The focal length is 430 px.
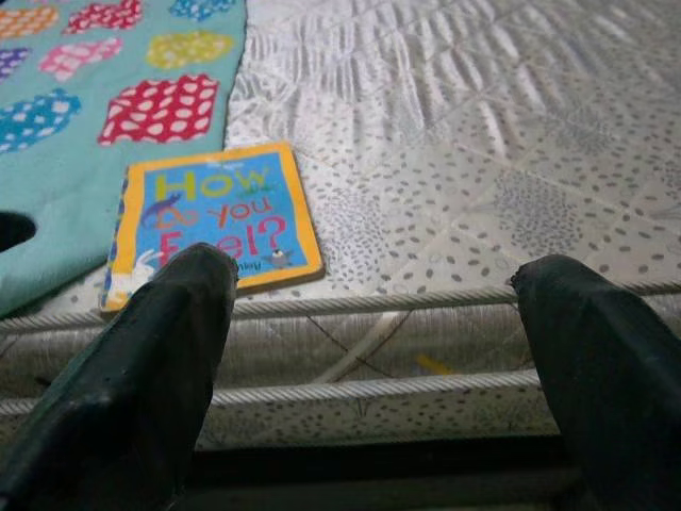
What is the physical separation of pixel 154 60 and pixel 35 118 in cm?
18.9

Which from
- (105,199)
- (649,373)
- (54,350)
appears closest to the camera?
(649,373)

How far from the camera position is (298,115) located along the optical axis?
1.684 feet

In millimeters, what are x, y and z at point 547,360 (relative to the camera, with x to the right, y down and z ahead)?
(42, 22, 87)

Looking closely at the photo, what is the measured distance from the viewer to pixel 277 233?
377mm

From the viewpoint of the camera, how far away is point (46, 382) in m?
0.348

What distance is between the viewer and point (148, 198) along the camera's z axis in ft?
1.357

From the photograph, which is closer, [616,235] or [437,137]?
[616,235]

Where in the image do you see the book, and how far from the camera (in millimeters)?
(208, 224), 388 millimeters

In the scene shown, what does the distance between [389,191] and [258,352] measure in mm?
191

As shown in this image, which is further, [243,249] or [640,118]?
[640,118]

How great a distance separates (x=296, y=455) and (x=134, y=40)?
0.672 meters

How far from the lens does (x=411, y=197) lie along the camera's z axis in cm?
40.0

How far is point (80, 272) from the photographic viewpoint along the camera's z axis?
36.7cm

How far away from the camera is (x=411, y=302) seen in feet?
1.053

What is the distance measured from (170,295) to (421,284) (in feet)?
0.917

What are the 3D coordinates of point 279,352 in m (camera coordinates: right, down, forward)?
(-0.047, 0.077, 0.331)

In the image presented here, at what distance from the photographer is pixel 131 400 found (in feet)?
0.182
